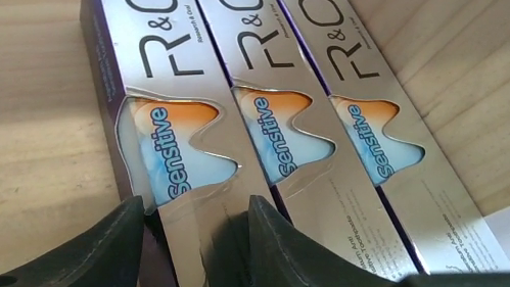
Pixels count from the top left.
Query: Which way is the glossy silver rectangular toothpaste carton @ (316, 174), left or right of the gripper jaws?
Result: Right.
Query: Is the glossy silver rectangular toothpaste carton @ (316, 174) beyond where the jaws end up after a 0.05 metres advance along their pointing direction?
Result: Nope.
